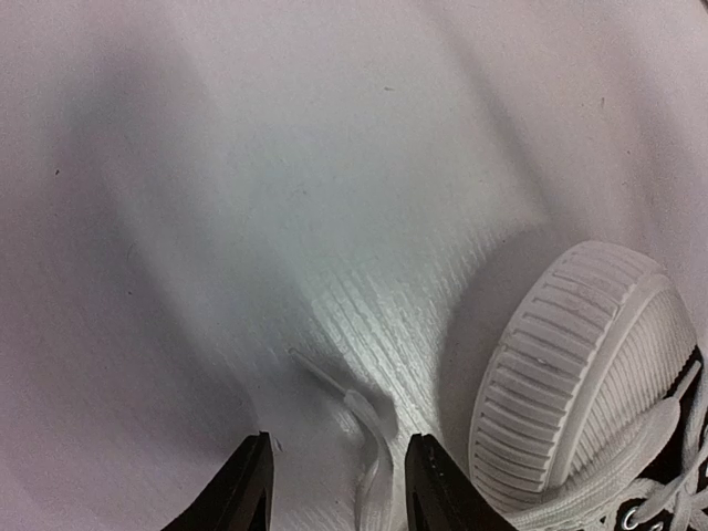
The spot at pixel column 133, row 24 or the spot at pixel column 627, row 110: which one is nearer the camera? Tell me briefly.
The spot at pixel column 133, row 24, it seems.
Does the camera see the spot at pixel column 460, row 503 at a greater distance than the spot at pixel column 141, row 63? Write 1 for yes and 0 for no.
0
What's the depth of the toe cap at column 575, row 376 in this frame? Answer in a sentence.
The camera is 73 millimetres from the toe cap at column 575, row 376.
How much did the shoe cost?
I can't tell the shoe's price from this photo.
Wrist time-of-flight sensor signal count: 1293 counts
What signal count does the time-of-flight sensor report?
1293 counts
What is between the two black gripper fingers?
The end of a white lace is between the two black fingers.
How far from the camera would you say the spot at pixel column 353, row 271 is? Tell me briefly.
It's 99 millimetres away.
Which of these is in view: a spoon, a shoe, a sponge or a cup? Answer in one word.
Shoe
